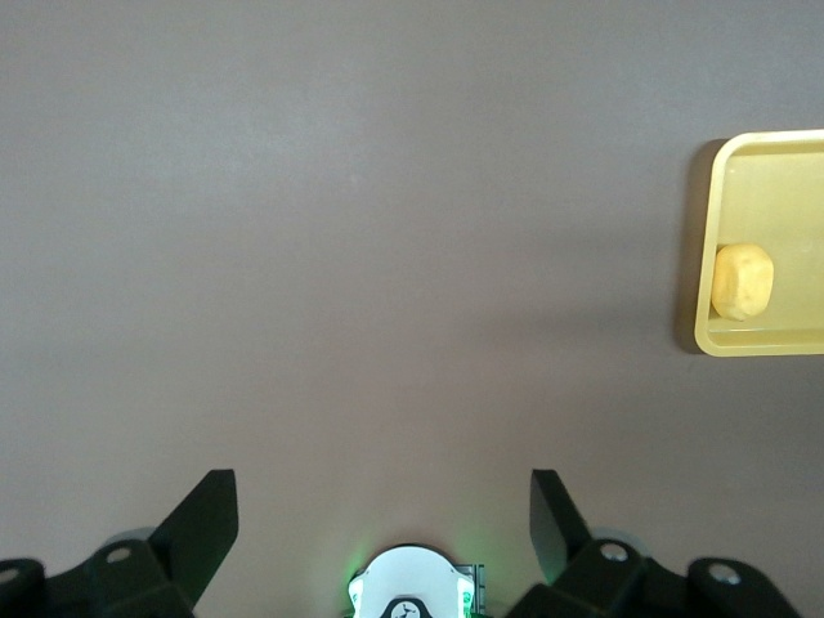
<question>From the middle of the image, which direction, left or right, should a sideways sweep go so that it reaches the border having never met the potato?
a. left
b. right</question>
<answer>a</answer>
<question>To move the potato closer to the middle of the picture, which way would it have to go, right or left?
a. right
b. left</question>
<answer>b</answer>
